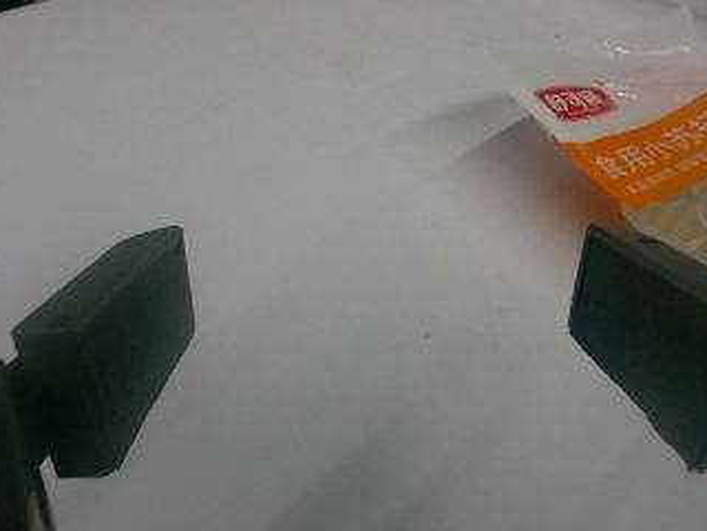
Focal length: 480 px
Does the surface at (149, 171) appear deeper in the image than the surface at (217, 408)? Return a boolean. True
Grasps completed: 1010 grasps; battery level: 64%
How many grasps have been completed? 1010 grasps have been completed.
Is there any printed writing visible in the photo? Yes, there is printed writing in view.
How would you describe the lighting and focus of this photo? Dim and slightly soft
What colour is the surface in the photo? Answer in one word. White
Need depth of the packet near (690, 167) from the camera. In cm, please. 19.2
